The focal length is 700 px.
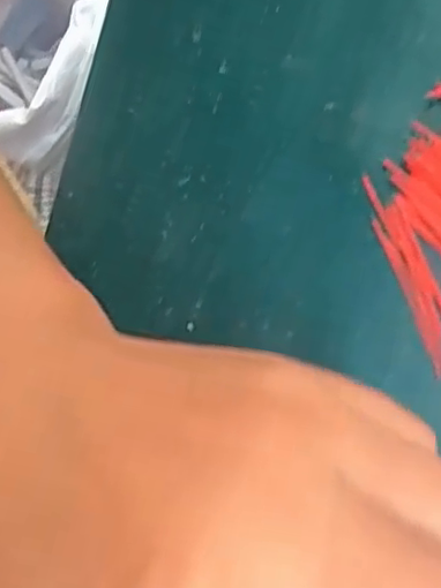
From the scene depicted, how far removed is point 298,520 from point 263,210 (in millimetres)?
154

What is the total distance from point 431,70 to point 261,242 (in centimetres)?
10.4

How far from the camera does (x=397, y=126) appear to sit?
275 millimetres

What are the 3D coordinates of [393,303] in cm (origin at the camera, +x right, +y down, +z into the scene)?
(6.3, 0.3, 25.7)

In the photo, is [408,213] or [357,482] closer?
[357,482]

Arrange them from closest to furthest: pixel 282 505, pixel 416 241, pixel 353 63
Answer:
pixel 282 505 < pixel 416 241 < pixel 353 63

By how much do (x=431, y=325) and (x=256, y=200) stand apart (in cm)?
8.1

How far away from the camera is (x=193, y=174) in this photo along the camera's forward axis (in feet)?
0.923

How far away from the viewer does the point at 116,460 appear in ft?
0.486

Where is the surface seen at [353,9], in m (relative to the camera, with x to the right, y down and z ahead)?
(0.060, -0.128, 0.296)

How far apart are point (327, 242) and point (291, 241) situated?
1.4 cm

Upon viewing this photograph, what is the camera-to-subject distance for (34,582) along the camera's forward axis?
13.5 centimetres

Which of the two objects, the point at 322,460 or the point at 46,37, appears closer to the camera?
the point at 322,460

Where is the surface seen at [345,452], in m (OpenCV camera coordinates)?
(0.026, 0.031, 0.149)

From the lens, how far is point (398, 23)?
0.290m

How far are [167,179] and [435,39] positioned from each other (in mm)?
130

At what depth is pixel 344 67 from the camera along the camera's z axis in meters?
0.287

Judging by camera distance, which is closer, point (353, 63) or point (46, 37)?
point (353, 63)

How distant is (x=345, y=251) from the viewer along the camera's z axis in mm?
265

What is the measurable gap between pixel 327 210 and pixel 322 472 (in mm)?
143

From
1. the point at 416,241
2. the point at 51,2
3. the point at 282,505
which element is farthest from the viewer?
the point at 51,2

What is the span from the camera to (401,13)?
0.291 m

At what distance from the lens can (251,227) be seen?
10.70 inches
